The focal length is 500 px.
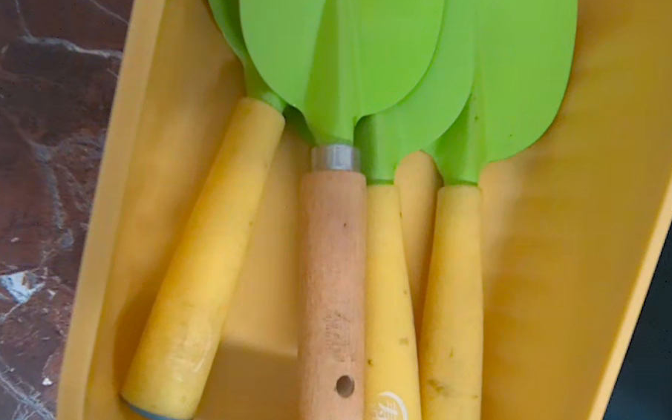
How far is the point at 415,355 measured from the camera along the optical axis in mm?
175

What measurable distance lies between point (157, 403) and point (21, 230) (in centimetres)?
7.1

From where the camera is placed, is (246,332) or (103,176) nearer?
(103,176)

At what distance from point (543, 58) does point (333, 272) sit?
11.8cm

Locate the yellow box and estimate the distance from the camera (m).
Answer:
(71, 355), 0.105 m

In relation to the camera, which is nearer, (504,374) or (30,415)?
(30,415)

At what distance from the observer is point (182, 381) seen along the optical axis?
14.8cm

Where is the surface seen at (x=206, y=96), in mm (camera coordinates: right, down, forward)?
(-45, -35, 177)

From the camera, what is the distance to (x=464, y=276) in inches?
7.52

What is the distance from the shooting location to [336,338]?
158mm

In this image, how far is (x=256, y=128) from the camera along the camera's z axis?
0.169 m

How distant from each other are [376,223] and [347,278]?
0.027m

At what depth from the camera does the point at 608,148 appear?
0.191m

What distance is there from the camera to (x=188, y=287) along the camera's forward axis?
15.3 centimetres

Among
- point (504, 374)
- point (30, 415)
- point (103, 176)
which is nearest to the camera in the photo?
point (103, 176)

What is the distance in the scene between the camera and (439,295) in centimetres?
19.0

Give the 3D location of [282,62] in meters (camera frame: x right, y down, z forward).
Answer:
(-0.018, -0.042, 0.167)

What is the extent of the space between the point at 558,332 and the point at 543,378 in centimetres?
1.6
